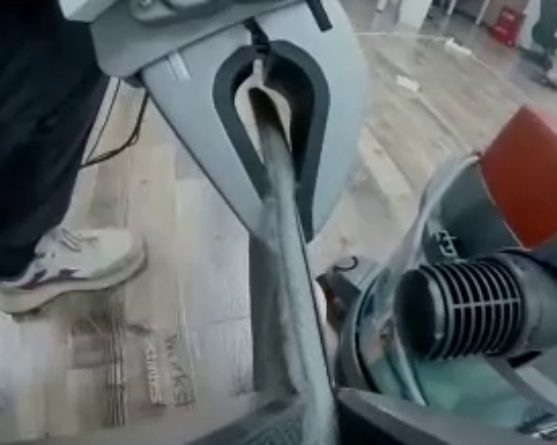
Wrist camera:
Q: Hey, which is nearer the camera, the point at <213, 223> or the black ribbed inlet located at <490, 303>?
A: The black ribbed inlet located at <490, 303>
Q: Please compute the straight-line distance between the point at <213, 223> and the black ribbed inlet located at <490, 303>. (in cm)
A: ~56.8 cm
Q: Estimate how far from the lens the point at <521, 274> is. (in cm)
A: ~12.8 cm
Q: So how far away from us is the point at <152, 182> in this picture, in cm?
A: ~69.6 cm
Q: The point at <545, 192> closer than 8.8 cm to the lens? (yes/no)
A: No
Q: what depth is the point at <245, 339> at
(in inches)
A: ~19.1 in
